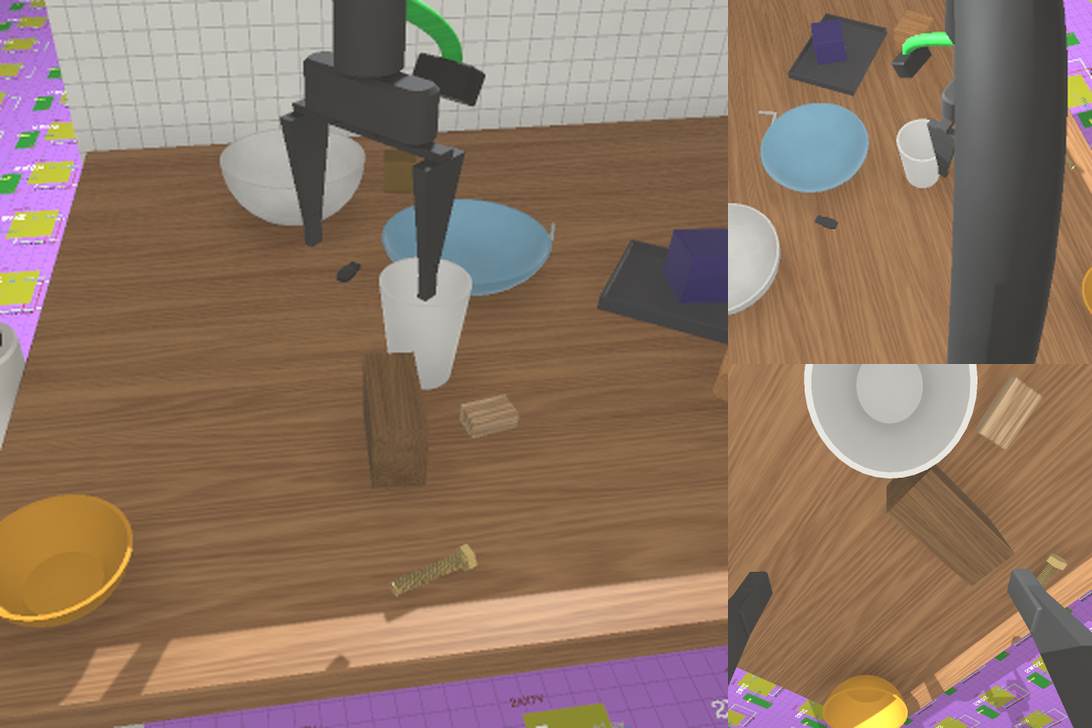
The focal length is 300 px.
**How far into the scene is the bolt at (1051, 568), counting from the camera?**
28.1cm.

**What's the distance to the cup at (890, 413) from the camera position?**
21.1cm.

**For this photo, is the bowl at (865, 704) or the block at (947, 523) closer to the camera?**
The block.

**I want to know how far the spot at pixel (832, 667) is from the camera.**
34.6cm.

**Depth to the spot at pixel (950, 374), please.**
14.8cm.

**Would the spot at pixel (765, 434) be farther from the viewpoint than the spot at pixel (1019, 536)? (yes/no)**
No.

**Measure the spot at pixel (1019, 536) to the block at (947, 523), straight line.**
10.5cm.

